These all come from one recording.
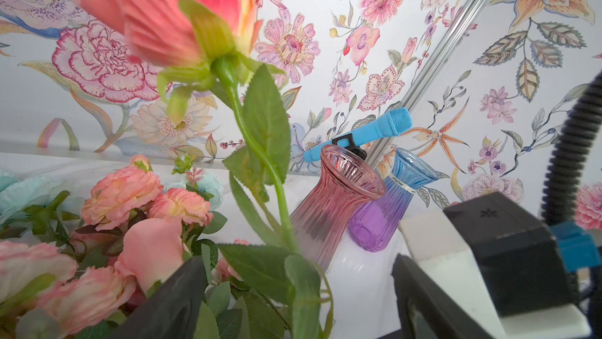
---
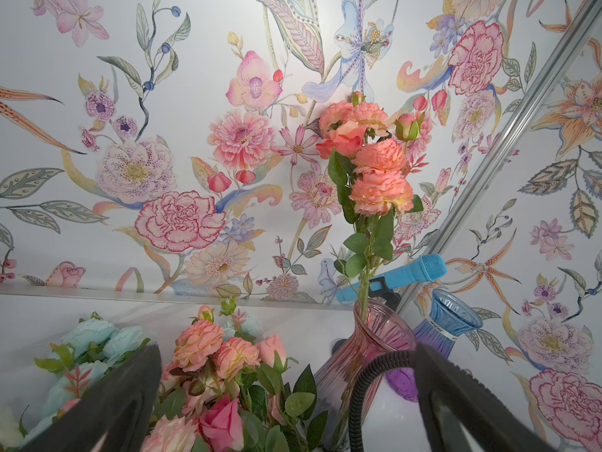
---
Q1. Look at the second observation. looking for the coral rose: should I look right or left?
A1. left

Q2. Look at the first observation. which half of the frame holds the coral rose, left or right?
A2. left

